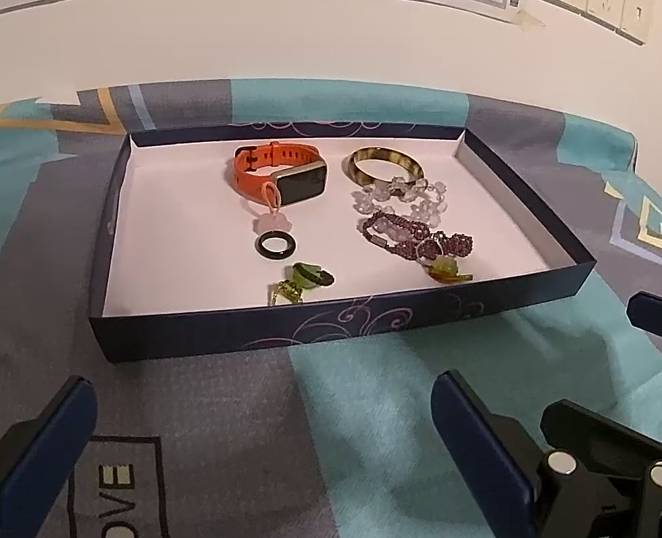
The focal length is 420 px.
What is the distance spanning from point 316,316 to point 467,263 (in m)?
0.126

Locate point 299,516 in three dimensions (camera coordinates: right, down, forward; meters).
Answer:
(-0.008, 0.093, 0.137)

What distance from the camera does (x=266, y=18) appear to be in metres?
0.319

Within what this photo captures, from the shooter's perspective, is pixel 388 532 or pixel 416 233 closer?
pixel 388 532

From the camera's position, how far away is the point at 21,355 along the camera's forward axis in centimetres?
15.7

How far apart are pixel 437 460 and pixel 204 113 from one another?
324 millimetres

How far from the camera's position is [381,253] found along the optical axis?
0.255 m

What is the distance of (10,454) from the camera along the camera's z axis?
0.191 ft

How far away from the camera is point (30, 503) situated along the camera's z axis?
0.057 meters

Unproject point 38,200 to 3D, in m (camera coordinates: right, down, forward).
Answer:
(-0.208, -0.049, 0.241)

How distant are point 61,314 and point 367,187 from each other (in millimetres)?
217

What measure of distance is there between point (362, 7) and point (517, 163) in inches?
8.60

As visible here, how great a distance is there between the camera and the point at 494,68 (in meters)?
0.411

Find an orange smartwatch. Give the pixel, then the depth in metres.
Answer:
(281,172), 0.258 metres

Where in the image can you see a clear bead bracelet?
(402, 199)

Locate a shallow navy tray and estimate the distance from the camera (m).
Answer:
(328, 327), 0.191 m

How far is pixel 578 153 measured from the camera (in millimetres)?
495

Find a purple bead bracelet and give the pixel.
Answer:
(416, 242)

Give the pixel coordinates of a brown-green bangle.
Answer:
(386, 165)

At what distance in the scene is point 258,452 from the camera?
0.154 metres

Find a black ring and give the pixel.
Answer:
[277,247]

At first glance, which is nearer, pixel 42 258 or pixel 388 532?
pixel 388 532
